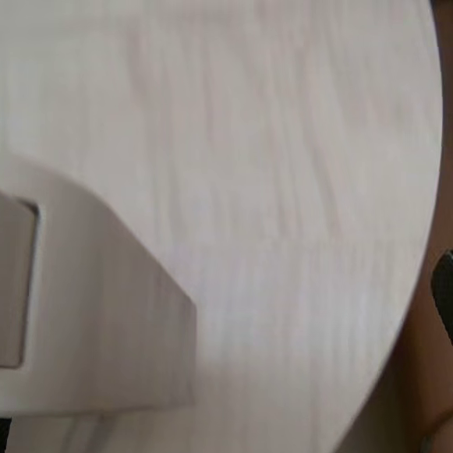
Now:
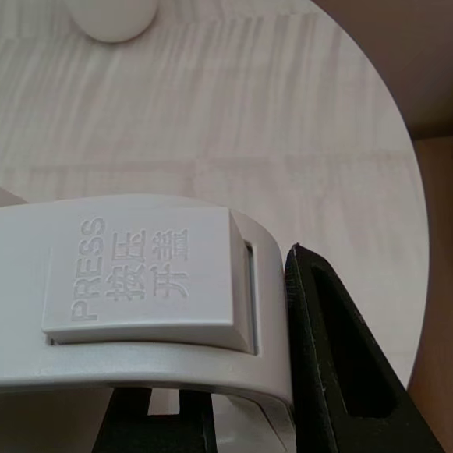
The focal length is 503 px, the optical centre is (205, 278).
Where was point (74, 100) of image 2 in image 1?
out of view
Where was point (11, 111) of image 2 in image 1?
out of view
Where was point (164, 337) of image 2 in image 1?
moved
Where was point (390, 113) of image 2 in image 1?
out of view
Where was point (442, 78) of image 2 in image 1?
out of view
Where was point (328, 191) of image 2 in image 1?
[312, 43]
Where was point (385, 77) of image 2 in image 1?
out of view
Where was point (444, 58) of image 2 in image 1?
out of view
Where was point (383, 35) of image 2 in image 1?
out of view
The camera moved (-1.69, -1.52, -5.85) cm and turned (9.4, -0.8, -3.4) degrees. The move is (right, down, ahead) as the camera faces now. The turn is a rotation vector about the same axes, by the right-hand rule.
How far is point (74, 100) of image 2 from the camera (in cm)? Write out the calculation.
Same point in image 1: out of view, so can't triangulate
Estimated depth ~ 38.3 cm
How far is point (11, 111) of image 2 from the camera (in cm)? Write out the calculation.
Same point in image 1: out of view, so can't triangulate
Estimated depth ~ 38.9 cm
